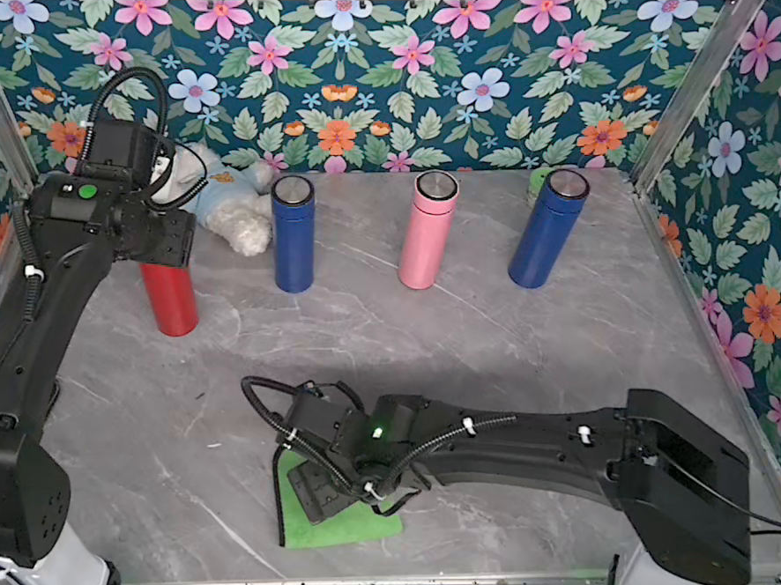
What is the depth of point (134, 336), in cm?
101.6
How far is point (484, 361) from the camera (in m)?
0.98
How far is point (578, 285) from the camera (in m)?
1.08
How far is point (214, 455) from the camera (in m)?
0.90
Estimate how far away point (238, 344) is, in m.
1.00
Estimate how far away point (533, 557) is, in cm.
81.6
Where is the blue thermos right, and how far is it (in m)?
(550, 225), 0.977 m
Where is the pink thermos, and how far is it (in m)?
(427, 225), 0.950 m
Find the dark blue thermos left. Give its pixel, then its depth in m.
(293, 225), 0.948 m
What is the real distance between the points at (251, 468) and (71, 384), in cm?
30.1
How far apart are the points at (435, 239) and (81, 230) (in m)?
0.58
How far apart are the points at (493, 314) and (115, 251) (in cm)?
67.4
